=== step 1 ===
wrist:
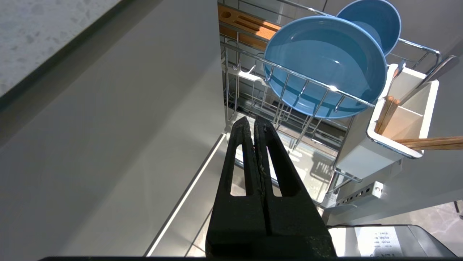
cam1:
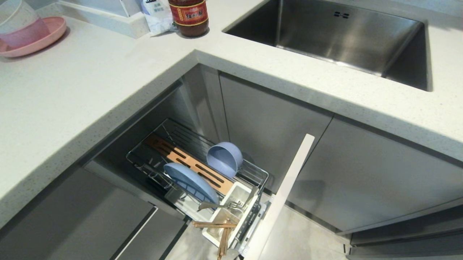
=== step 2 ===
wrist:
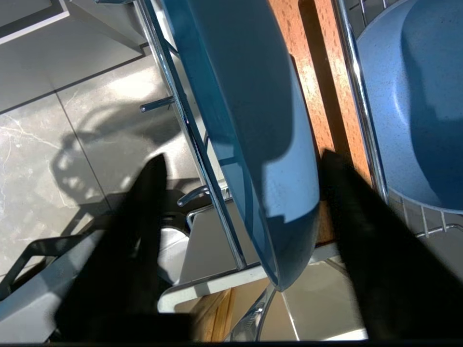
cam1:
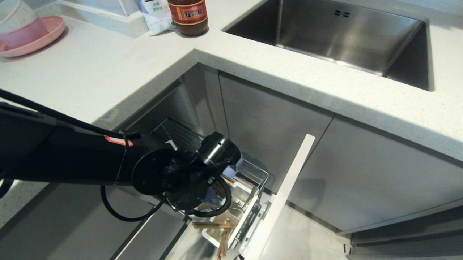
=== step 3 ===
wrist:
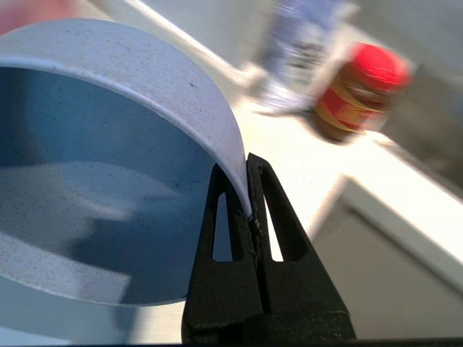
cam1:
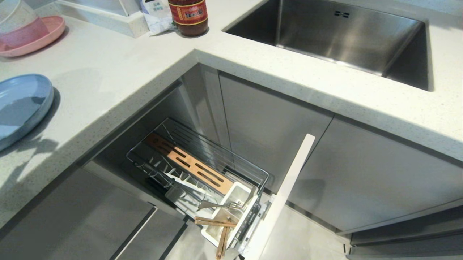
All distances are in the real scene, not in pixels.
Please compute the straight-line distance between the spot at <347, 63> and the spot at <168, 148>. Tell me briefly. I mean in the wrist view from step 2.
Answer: Roughly 63 cm.
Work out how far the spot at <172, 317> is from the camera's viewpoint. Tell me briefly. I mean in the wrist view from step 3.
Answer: Looks like 25 cm.
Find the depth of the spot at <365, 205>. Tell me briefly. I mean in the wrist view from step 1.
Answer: Close to 49 cm.
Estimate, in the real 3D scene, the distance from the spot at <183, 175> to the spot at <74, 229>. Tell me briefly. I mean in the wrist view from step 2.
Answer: Approximately 34 cm.
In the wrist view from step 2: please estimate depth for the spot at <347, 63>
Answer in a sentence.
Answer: I'd estimate 17 cm.
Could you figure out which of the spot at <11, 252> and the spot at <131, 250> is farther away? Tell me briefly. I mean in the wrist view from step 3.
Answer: Looks like the spot at <131, 250>.
